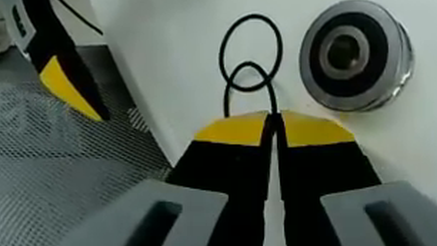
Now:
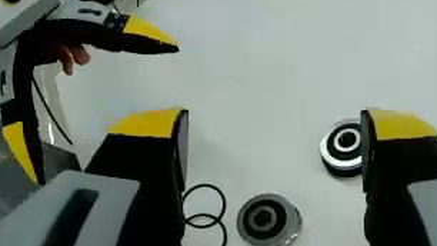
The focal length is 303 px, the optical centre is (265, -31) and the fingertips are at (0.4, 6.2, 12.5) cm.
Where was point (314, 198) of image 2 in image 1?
out of view
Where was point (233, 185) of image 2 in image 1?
[286, 5]
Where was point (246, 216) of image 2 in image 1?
[314, 53]
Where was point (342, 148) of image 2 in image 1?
out of view
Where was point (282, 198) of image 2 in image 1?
[367, 0]
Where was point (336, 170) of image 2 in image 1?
out of view
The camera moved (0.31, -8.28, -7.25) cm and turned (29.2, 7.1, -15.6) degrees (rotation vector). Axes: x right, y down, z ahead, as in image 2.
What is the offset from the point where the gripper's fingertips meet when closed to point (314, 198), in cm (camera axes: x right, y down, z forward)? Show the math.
In image 1: out of view, so can't triangulate
Estimated depth ≈ 16.6 cm
Right of the camera ≈ 3.4 cm
Down from the camera ≈ 16.0 cm
Offset = (right, down, depth) − fingertips = (3.4, 16.0, 16.6) − (0.4, 6.2, 12.5) = (3.0, 9.8, 4.1) cm
Would closing now pinch that exact spot? no
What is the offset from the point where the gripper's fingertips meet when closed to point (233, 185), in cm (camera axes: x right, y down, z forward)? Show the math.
In image 1: (286, 5)
Lens distortion: too large to triangulate
Estimated depth ≈ 19.8 cm
Right of the camera ≈ -2.6 cm
Down from the camera ≈ 17.4 cm
Offset = (right, down, depth) − fingertips = (-2.6, 17.4, 19.8) − (0.4, 6.2, 12.5) = (-3.0, 11.2, 7.3) cm
Would closing now pinch that exact spot? no
